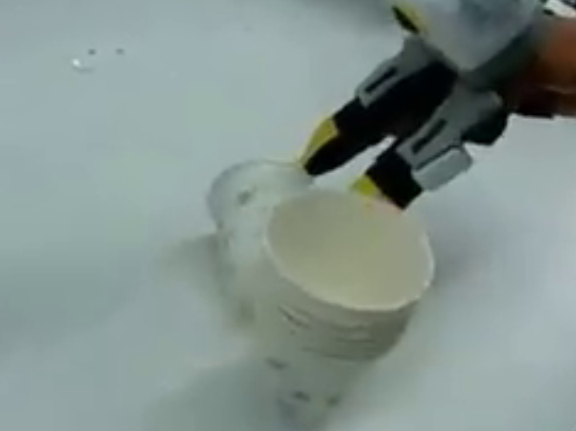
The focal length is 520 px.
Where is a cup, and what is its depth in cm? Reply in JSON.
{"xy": [343, 279], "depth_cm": 21.6}
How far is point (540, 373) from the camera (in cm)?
32.0
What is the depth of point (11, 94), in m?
0.482
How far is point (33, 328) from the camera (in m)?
0.301
